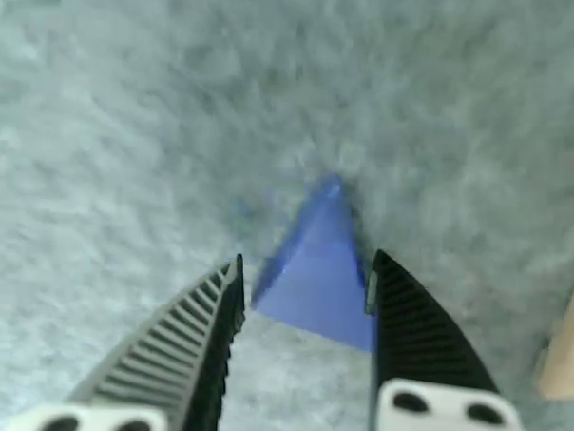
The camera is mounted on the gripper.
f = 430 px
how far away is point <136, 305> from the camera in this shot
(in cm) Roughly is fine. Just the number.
15

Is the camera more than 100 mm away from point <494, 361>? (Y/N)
Y

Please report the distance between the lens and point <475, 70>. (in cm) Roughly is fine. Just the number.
10

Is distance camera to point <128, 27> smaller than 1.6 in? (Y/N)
N

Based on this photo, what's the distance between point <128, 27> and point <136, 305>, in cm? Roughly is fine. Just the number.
9

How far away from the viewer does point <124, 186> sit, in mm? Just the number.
119

